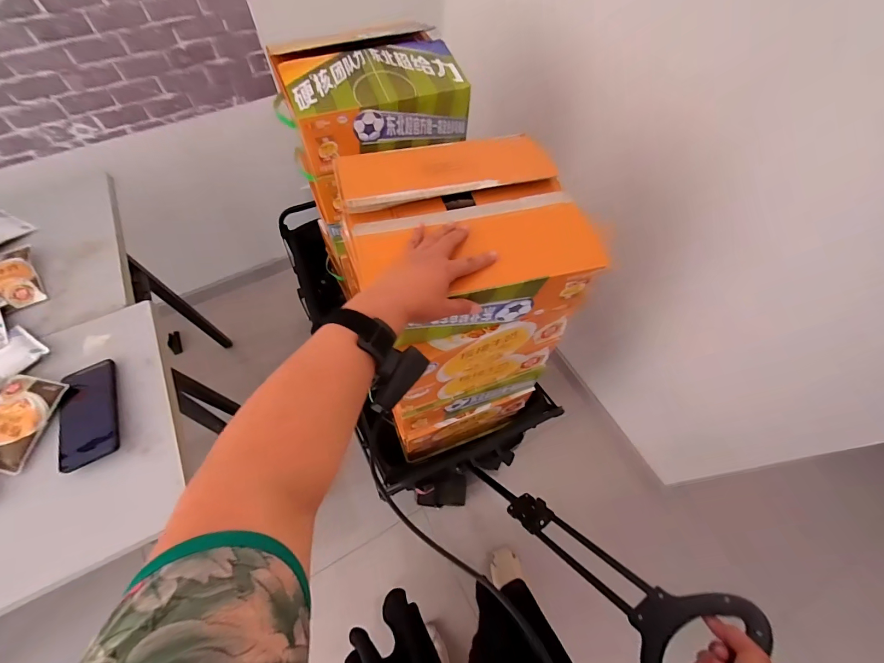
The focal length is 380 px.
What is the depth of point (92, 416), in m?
0.572
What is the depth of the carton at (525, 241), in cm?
54.2
